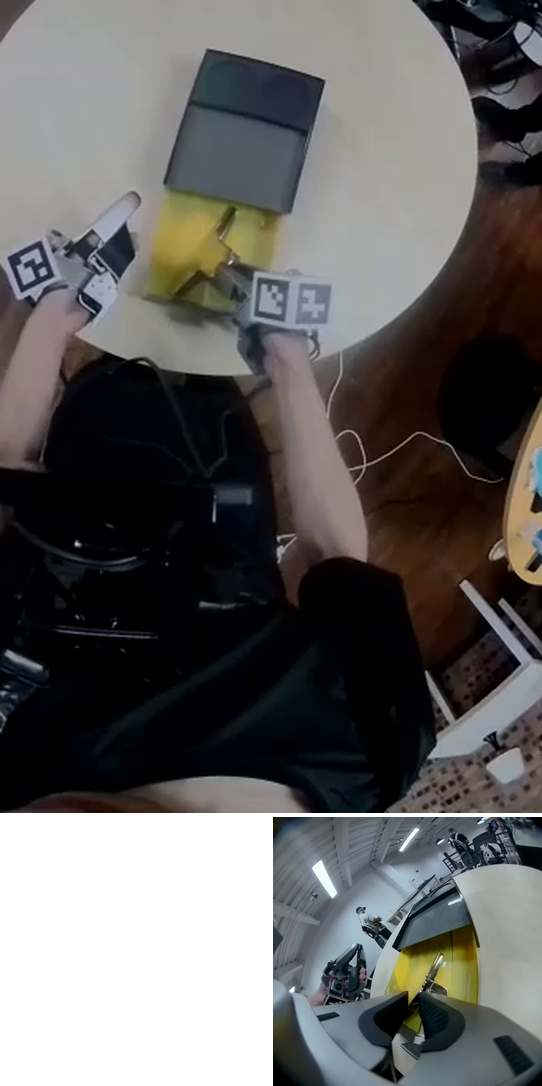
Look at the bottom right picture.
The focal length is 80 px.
Measured from the camera, the yellow floor at (463,958) is 124 mm away.
Looking through the camera, the surface at (361,986) is about 174 mm away.
From the lens, the surface at (477,909) is about 147 mm away.
